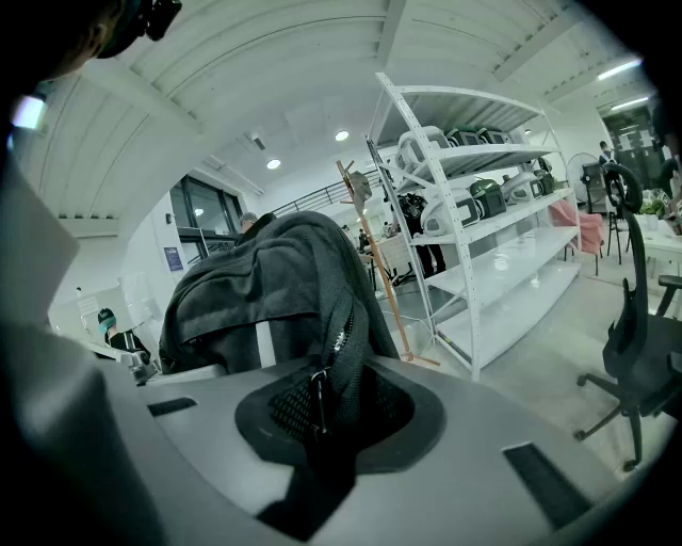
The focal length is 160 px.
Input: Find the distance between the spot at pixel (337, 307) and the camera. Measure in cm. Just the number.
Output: 10
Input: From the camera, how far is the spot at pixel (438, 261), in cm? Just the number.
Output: 222
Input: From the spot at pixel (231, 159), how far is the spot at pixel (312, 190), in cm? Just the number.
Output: 312
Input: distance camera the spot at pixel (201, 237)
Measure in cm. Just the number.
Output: 316
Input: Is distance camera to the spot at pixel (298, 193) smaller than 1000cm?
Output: Yes.
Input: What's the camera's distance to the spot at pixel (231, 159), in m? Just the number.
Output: 3.73
